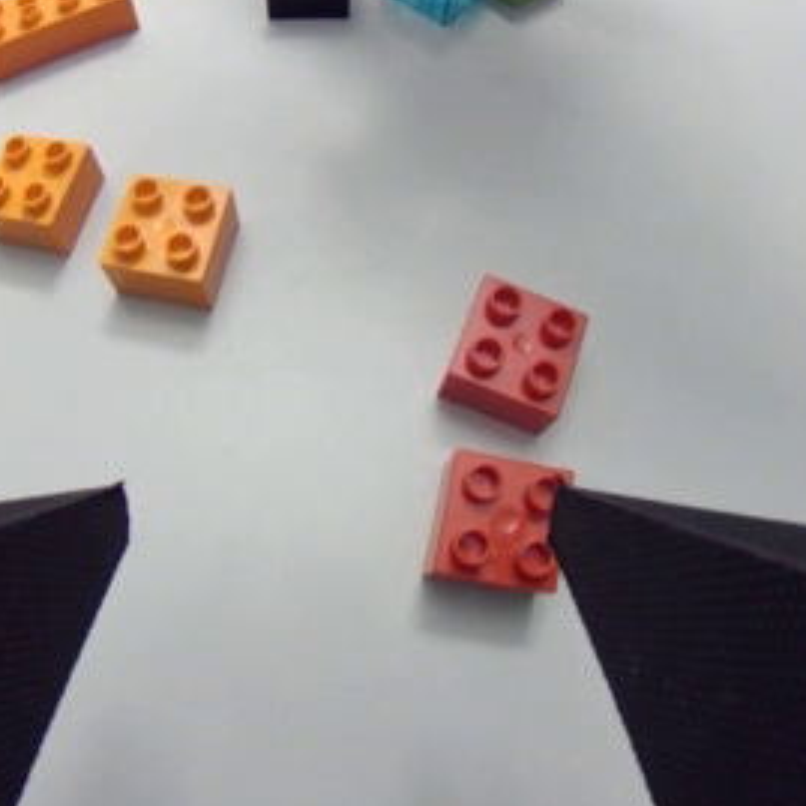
If a spotlight sweeping sideways lit the small orange brick near <43, 181> first and then the square red plastic brick near <507, 376>, which way was it moving, left or right?
Answer: right
Switching this landscape shot to portrait by rotating it 90 degrees to the left, is the square red plastic brick near <507, 376> above or below the small orange brick near <43, 181>?
Answer: above
Reading the photo as a north-up map, which of the small orange brick near <43, 181> or the square red plastic brick near <507, 376> would you reach first when walking in from its northern edge?
Answer: the small orange brick
